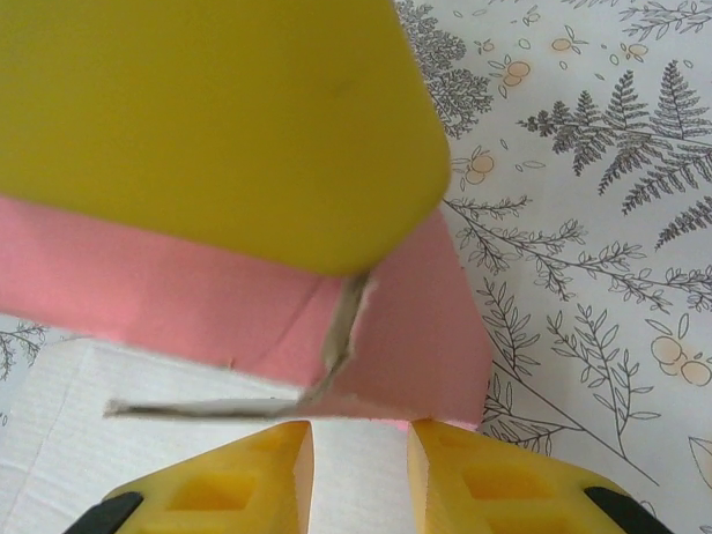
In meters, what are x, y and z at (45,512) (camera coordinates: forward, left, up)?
(0.198, 0.138, -0.109)

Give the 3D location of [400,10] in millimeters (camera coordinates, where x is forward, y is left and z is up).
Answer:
(276, -27, 157)

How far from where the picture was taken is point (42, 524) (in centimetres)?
19.6

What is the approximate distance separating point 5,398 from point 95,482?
0.084 meters

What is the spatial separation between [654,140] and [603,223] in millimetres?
45

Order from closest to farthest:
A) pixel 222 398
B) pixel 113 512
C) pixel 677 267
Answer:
pixel 113 512 < pixel 677 267 < pixel 222 398

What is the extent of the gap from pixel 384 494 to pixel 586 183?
0.485 ft

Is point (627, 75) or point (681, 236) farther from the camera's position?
point (627, 75)

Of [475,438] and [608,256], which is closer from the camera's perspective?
[475,438]

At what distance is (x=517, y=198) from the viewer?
0.641 ft

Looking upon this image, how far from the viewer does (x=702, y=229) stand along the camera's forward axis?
0.546 ft

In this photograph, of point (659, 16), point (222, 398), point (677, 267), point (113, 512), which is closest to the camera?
point (113, 512)

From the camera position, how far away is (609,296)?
0.166 m

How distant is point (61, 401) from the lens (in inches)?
8.76

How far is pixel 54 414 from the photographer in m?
0.220

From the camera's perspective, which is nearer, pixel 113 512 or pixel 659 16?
pixel 113 512

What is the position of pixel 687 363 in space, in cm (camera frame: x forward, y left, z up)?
(14.9, -11.1, -3.2)

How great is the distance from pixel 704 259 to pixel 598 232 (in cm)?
3.6

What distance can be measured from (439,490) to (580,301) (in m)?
0.128

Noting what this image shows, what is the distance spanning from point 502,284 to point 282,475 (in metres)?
0.135

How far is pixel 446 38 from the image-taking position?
0.252 m

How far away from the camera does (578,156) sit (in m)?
0.195

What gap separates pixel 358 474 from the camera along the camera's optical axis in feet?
0.542
